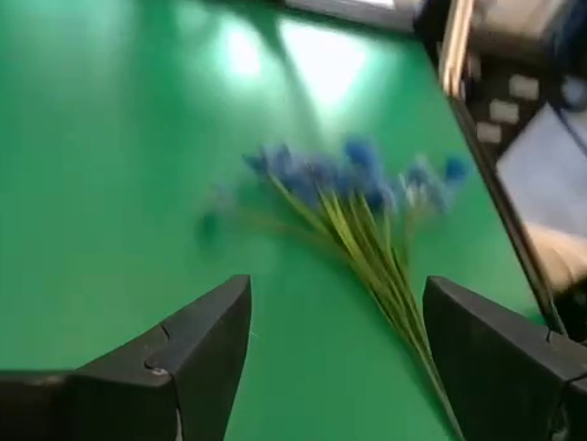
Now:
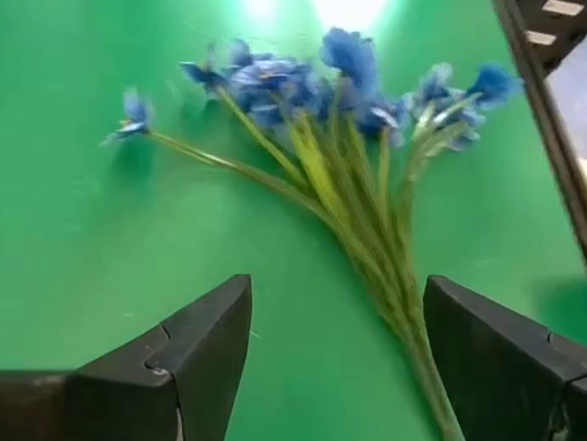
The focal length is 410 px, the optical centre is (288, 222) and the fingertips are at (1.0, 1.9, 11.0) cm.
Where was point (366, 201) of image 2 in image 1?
[377, 248]
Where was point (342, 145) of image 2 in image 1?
[357, 209]
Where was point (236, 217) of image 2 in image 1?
[283, 262]
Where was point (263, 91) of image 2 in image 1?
[302, 174]
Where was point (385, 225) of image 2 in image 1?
[392, 266]
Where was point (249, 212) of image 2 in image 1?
[292, 259]
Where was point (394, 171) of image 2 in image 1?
[394, 228]
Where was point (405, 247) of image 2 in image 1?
[407, 281]
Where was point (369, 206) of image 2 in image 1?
[379, 252]
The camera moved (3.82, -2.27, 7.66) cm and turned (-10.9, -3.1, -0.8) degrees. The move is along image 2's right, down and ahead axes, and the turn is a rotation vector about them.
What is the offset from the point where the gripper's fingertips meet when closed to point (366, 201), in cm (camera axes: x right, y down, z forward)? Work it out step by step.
Match in image 1: (377, 248)
Lens distortion: small
Without the rotation = (377, 248) rotated by (10.9, 3.1, 0.8) degrees = (401, 171)
Disparity in x = 401 − 366 = 35 px
Pixels from centre = 401 − 288 = 113 px
Depth = (focal length × move right − pixels from centre × move ahead) ÷ disparity = (410 × 3.82 − 113 × 7.66) ÷ 35 = (1566.2 − 865.58) ÷ 35 = 700.62 ÷ 35 = 20.0 cm
Right of the camera = (x − centre x) × depth ÷ focal length = (366 − 288) × 20.0 ÷ 410 = 3.8 cm
Down from the camera = (y − centre y) × depth ÷ focal length = (201 − 222) × 20.0 ÷ 410 = -1.0 cm
Offset = (right, down, depth) − fingertips = (3.8, -1.0, 20.0) − (1.0, 1.9, 11.0) = (2.8, -2.9, 9.0) cm
Would closing now pinch that exact spot? no
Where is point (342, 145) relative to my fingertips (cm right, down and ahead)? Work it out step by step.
Match in image 1: (357, 209)
Lens distortion: small
Without the rotation = (357, 209) rotated by (10.9, 3.1, 0.8) degrees = (383, 130)
Disparity in x = 383 − 342 = 41 px
Pixels from centre = 383 − 288 = 95 px
Depth = (focal length × move right − pixels from centre × move ahead) ÷ disparity = (410 × 3.82 − 95 × 7.66) ÷ 41 = (1566.2 − 727.7) ÷ 41 = 838.5 ÷ 41 = 20.5 cm
Right of the camera = (x − centre x) × depth ÷ focal length = (342 − 288) × 20.5 ÷ 410 = 2.7 cm
Down from the camera = (y − centre y) × depth ÷ focal length = (145 − 222) × 20.5 ÷ 410 = -3.9 cm
Offset = (right, down, depth) − fingertips = (2.7, -3.9, 20.5) − (1.0, 1.9, 11.0) = (1.7, -5.8, 9.5) cm
Would closing now pinch that exact spot? no
